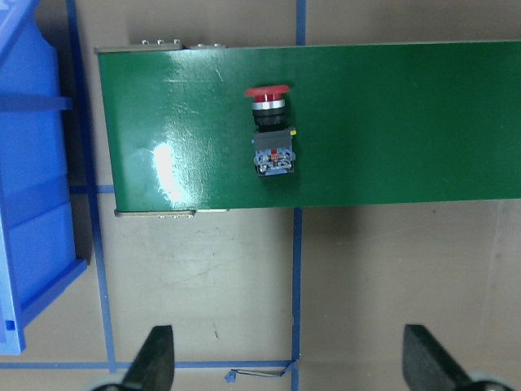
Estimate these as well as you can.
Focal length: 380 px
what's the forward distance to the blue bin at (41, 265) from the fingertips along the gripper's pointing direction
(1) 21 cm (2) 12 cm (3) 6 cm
1

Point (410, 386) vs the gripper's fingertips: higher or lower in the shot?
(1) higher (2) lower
2

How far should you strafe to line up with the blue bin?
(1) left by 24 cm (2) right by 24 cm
1

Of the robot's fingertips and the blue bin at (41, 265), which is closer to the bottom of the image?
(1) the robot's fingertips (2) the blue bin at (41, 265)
1

